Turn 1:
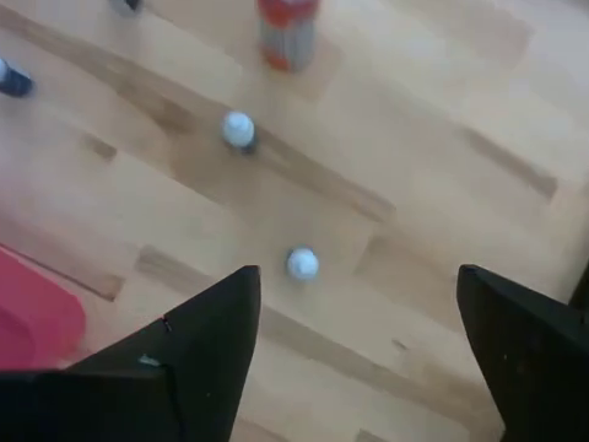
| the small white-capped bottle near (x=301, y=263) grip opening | 2.3 centimeters. |
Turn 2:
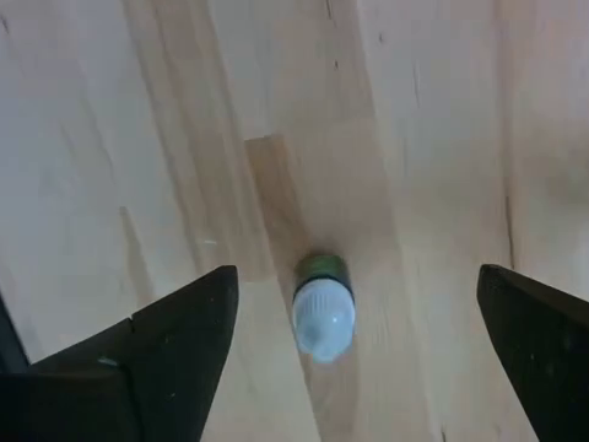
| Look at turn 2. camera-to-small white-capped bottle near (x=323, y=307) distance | 11.1 centimeters. |
